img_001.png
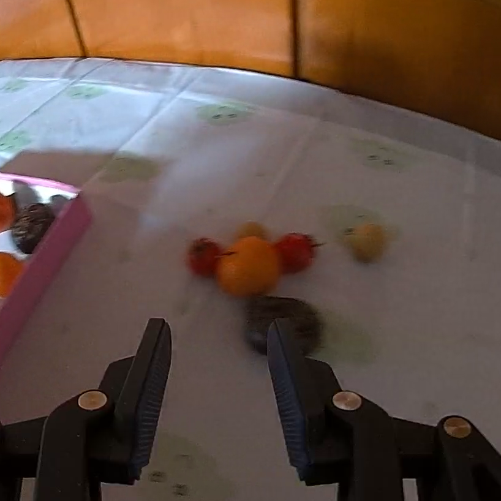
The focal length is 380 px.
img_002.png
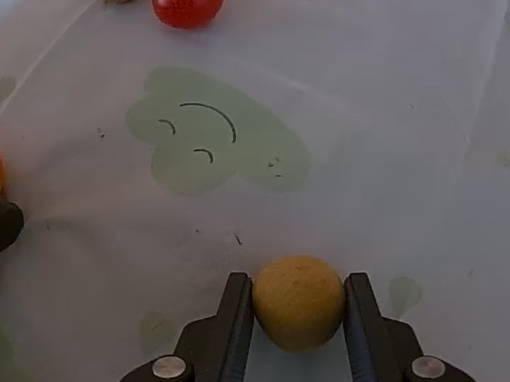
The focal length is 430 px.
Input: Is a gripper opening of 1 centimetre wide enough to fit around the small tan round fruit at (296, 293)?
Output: No
